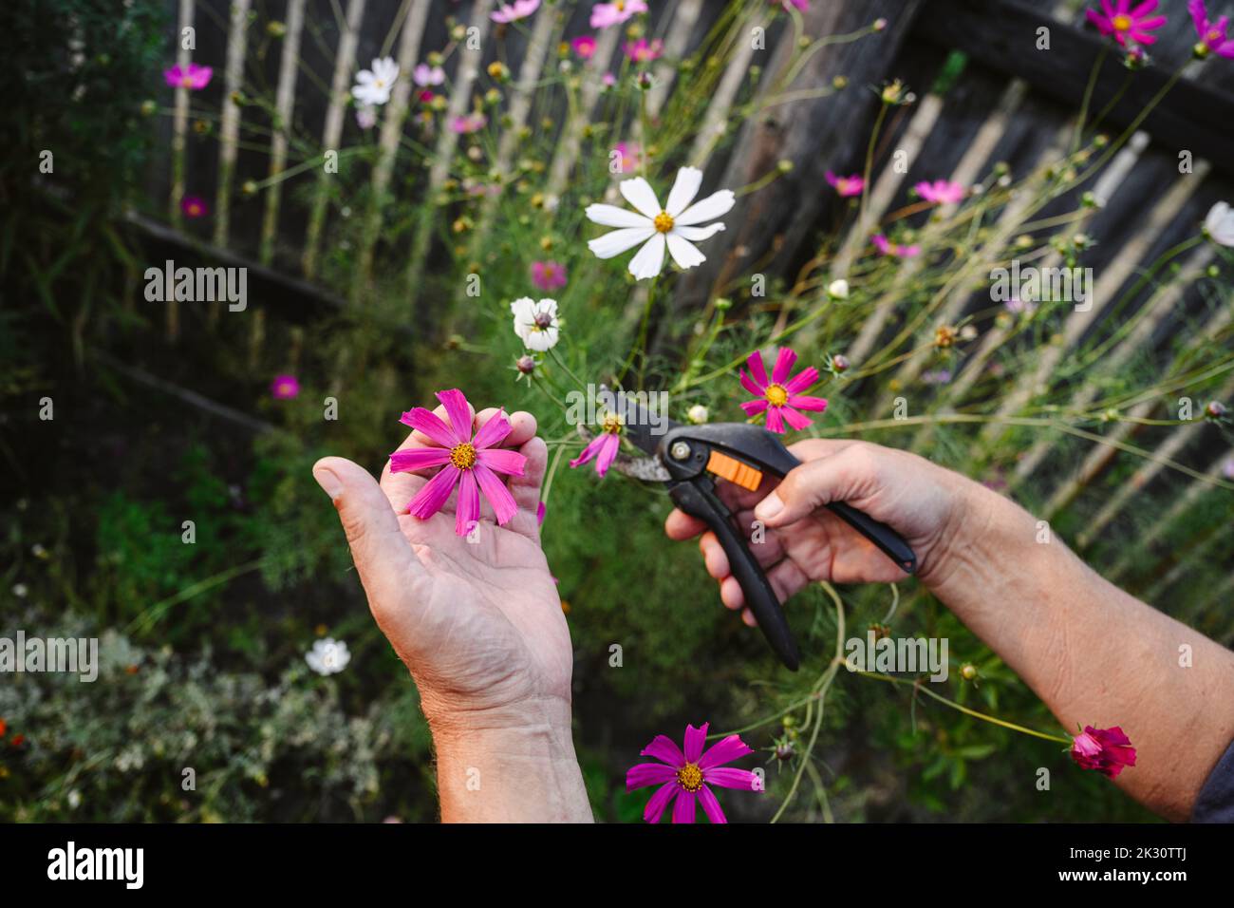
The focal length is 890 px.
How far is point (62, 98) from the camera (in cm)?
63.8
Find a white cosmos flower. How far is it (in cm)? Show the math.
Location: (659, 224)
Edges: (588, 245), (733, 200)
Span in the image = √((733 - 588)² + (245 - 200)²) = 152 px
True span ≈ 7.6 cm
Distance from the camera = focal length × true span / span in the image = 890 × 7.6 / 152 = 44.5 cm
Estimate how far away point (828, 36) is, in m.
0.673
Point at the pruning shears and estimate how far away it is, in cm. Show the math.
Location: (739, 468)
Edges: (613, 397), (912, 572)
Span in the image = √((912 - 613)² + (572 - 397)²) = 346 px
True span ≈ 19.0 cm
Distance from the camera = focal length × true span / span in the image = 890 × 19.0 / 346 = 48.9 cm
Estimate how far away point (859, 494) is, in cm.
48.7
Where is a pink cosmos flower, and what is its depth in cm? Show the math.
Location: (460, 463)
Edges: (422, 406), (498, 522)
Span in the image = √((498 - 422)² + (522 - 406)²) = 139 px
True span ≈ 6.6 cm
Distance from the camera = focal length × true span / span in the image = 890 × 6.6 / 139 = 42.3 cm
